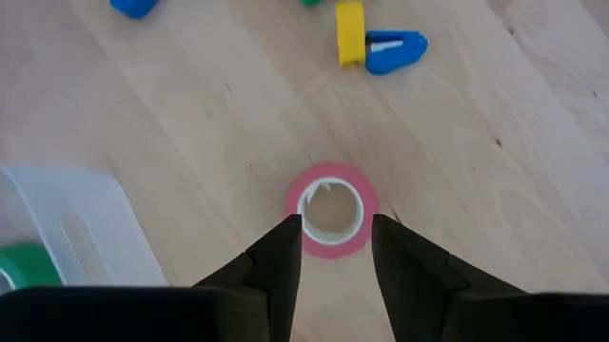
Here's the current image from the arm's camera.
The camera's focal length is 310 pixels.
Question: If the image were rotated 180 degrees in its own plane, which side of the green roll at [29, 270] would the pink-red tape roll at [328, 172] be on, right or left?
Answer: left

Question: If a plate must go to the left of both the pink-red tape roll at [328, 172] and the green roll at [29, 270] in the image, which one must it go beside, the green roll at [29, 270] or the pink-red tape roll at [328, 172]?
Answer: the green roll

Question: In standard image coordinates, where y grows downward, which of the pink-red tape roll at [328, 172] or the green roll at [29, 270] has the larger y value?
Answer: the green roll

